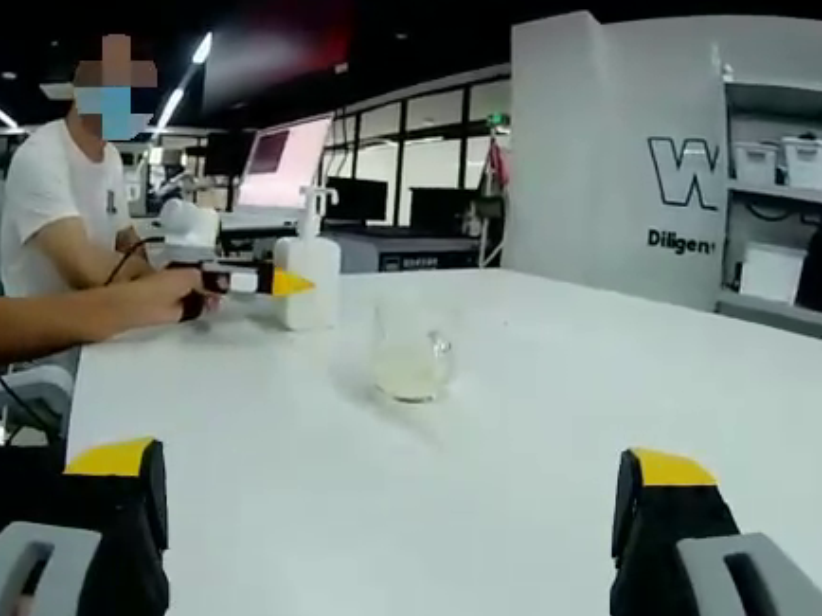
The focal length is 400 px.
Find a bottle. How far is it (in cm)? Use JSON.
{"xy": [309, 256], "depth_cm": 52.8}
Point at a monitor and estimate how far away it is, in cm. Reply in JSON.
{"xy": [285, 158], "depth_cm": 88.4}
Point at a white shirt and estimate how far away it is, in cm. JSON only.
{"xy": [52, 184], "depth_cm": 56.3}
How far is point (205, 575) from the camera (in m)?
0.124
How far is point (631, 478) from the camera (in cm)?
7.7
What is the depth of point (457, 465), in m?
0.239
